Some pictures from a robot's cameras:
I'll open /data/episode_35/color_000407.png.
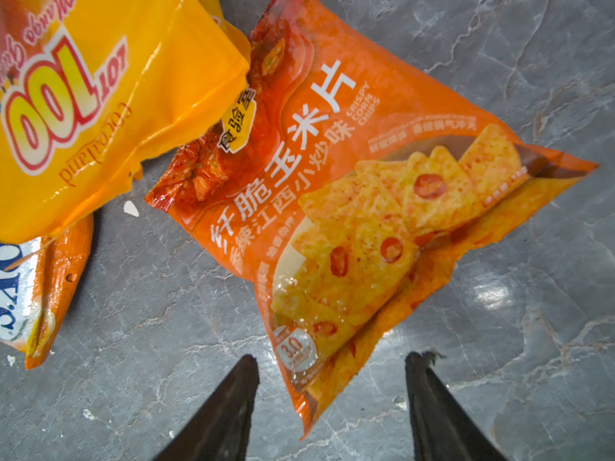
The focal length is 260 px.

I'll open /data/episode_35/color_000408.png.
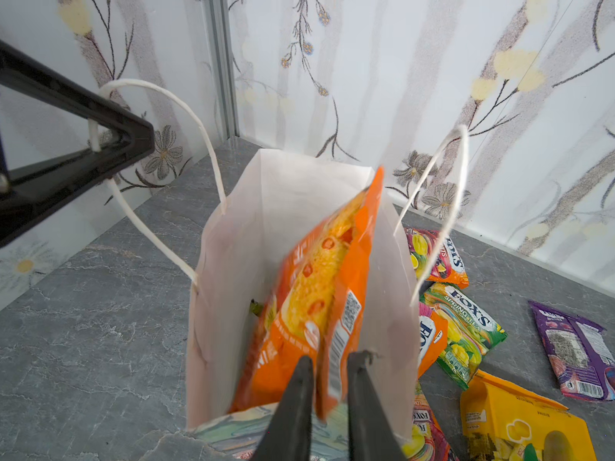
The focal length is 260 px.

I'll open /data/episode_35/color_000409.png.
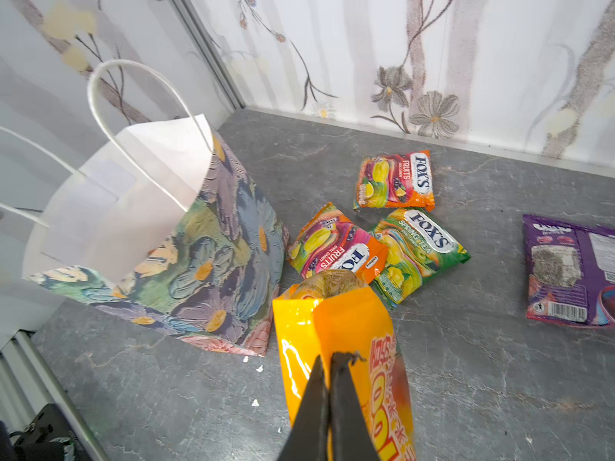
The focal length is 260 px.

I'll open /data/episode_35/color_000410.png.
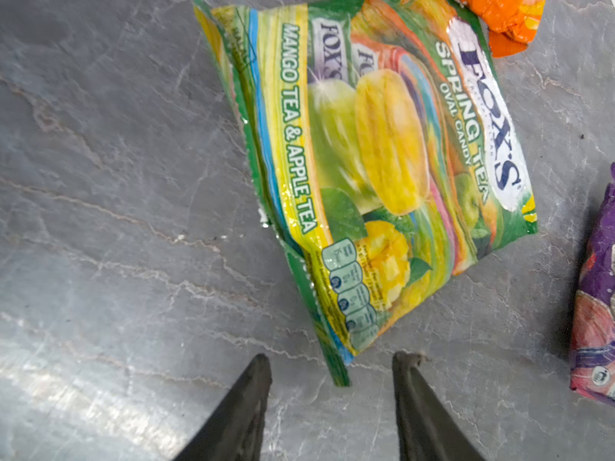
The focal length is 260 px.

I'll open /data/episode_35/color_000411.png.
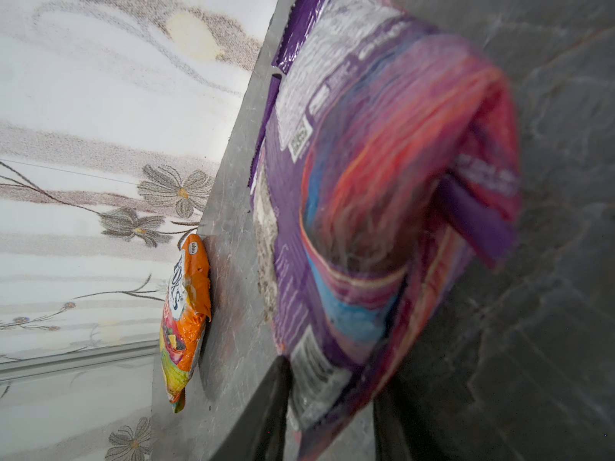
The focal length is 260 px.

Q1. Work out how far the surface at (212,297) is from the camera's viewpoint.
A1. roughly 11.6 inches

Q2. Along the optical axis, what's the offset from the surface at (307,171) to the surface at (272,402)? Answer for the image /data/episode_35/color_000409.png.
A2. roughly -8.0 inches

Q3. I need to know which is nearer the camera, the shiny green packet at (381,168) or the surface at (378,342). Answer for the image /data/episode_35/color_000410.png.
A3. the shiny green packet at (381,168)

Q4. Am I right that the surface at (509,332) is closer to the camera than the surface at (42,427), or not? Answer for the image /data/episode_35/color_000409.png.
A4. yes

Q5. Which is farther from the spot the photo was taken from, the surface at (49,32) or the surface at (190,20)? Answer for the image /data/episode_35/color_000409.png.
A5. the surface at (190,20)

